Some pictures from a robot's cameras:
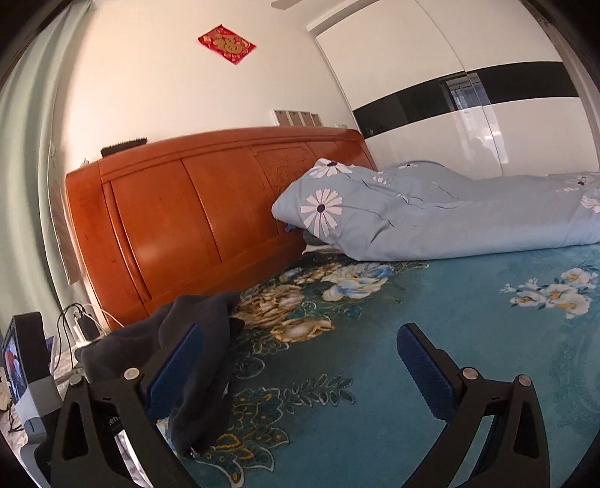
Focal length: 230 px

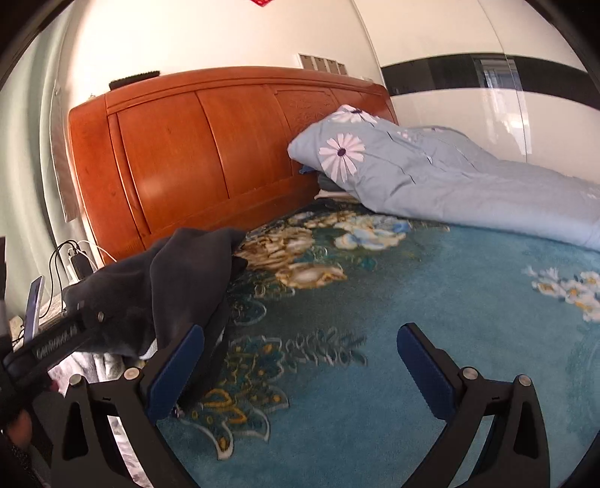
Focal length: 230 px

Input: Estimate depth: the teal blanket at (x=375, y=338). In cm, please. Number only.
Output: 23.6
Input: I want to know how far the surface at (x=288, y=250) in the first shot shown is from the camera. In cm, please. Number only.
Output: 88.5
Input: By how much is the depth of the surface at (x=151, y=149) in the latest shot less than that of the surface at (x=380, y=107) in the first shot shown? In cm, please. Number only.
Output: 98.2
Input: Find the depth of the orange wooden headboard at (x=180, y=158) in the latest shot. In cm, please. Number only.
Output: 52.0
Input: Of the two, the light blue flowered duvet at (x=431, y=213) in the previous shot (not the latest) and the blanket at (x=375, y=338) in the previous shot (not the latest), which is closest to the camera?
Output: blanket
